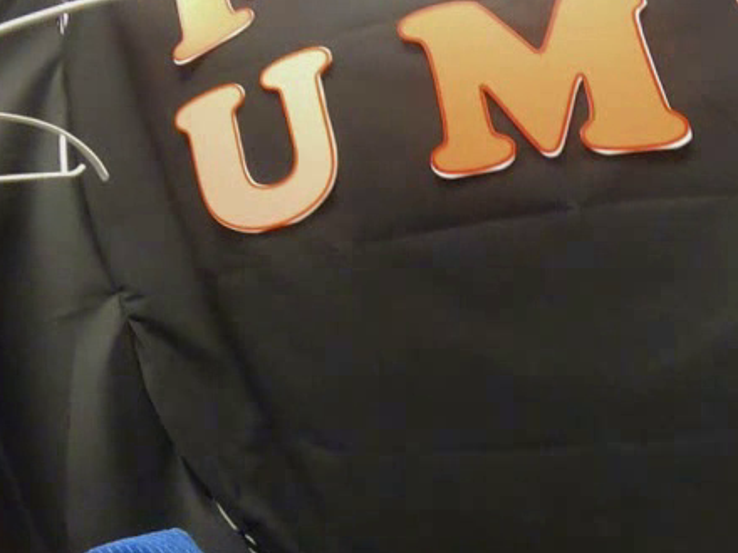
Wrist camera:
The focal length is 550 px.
depth reading for the point at (x=700, y=267) - 61.9cm
viewer distance to the point at (x=446, y=282) - 76.6cm
the point at (x=10, y=424) camera distance - 69.1cm
depth excess of the point at (x=322, y=418) over the point at (x=571, y=211) - 20.4cm
the point at (x=700, y=267) to the point at (x=200, y=426) dist - 92.5cm
